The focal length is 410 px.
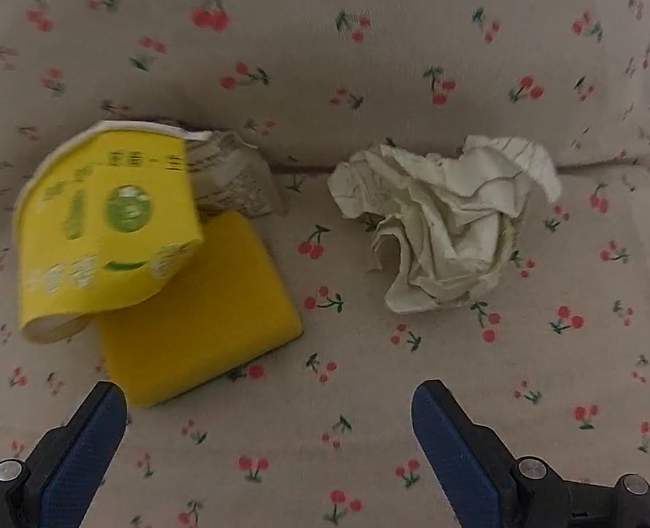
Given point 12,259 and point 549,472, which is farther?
point 12,259

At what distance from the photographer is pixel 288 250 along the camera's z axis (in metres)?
0.195

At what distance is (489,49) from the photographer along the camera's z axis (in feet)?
0.444

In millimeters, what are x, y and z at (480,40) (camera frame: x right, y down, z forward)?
(63, -85, 133)

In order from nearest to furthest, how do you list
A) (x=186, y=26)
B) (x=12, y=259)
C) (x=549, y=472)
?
(x=549, y=472), (x=186, y=26), (x=12, y=259)

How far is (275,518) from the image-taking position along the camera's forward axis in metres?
0.151

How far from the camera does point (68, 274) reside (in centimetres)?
11.7

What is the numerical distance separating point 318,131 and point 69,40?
0.112 meters

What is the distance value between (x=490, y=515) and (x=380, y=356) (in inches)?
4.28

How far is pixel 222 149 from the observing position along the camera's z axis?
16.5 centimetres

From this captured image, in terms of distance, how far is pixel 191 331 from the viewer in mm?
147

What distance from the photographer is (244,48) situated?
0.129m

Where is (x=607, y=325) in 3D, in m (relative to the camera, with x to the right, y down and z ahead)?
(0.137, 0.028, 0.160)

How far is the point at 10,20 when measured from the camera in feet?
0.365

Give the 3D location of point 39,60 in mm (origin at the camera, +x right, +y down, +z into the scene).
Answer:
(-116, -88, 124)

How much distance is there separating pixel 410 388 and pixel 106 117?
0.563 feet

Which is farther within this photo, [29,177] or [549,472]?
[29,177]

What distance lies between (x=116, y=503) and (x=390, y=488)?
0.133m

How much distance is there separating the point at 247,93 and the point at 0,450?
250 mm

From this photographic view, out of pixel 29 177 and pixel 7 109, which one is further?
pixel 29 177

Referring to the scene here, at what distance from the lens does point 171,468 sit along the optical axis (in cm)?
16.3

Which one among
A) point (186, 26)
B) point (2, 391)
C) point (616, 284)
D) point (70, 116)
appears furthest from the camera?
point (2, 391)

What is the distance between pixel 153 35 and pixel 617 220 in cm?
22.7
